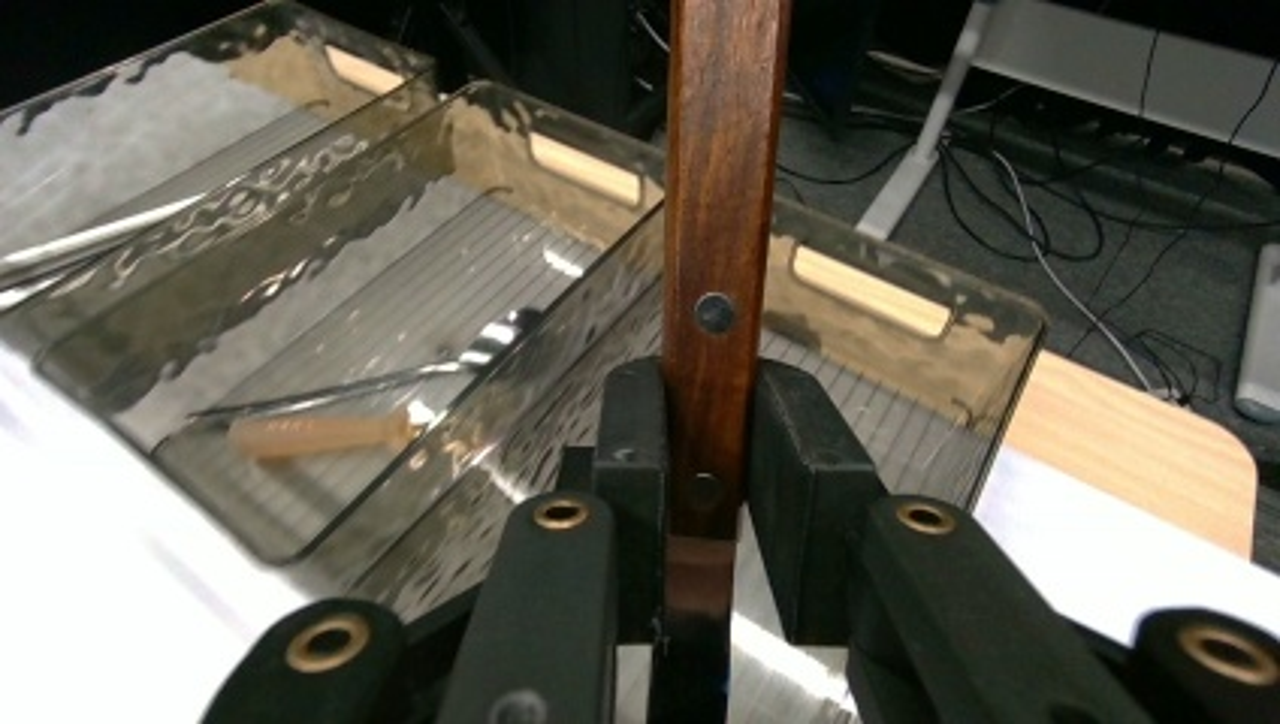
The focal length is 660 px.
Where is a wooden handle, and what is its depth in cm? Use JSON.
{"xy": [270, 438], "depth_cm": 30.3}
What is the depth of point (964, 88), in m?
1.698
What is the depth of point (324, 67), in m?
0.465
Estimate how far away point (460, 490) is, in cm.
23.0
